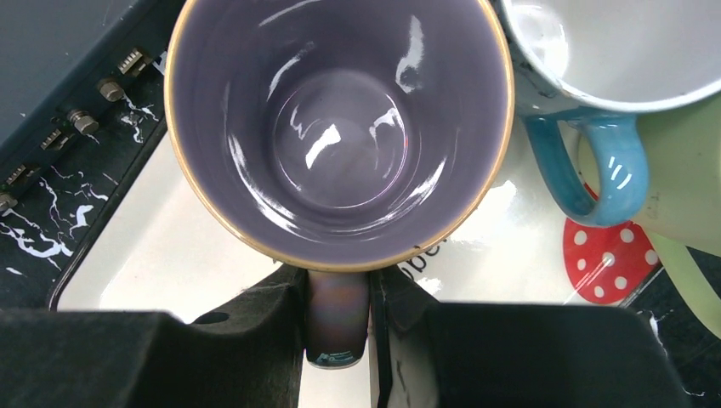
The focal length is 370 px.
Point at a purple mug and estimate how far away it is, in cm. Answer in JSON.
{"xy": [338, 99], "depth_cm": 13.5}
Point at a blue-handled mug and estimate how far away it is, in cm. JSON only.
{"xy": [614, 61], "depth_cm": 15.8}
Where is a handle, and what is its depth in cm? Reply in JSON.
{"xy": [609, 129], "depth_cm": 11.7}
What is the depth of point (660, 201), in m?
0.132
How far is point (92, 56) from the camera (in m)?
0.171
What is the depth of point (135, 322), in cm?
3.6
